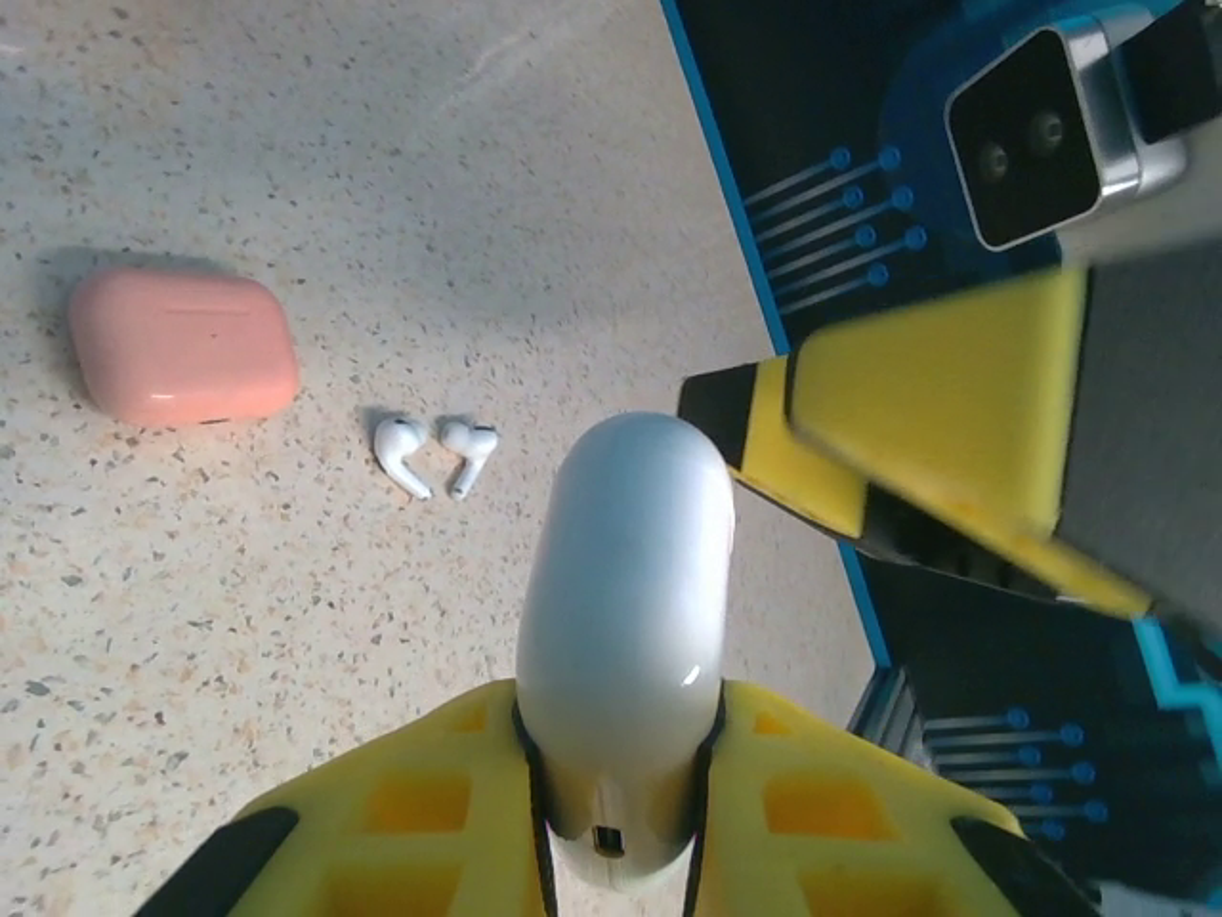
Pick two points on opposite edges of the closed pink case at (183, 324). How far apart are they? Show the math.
True span: about 4.5 cm
Opposite edges: (183, 270), (183, 425)
Span in the image = 425 - 270 = 155 px
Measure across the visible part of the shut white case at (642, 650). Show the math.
True span: about 2.0 cm
Opposite edges: (517, 641), (723, 657)
Span in the image = sqrt((723 - 517)^2 + (657 - 641)^2) = 207 px
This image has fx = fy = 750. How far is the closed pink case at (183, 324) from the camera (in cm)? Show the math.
Distance = focal length * true span / span in the image = 750 * 4.5 / 155 = 21.8 cm
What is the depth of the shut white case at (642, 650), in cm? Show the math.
Distance = focal length * true span / span in the image = 750 * 2.0 / 207 = 7.2 cm
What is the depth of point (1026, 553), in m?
0.113
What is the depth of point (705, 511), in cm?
7.6
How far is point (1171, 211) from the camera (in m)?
0.155
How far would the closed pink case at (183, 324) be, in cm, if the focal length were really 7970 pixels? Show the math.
Distance = focal length * true span / span in the image = 7970 * 4.5 / 155 = 231.4 cm
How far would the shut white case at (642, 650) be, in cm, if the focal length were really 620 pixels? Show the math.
Distance = focal length * true span / span in the image = 620 * 2.0 / 207 = 6.0 cm
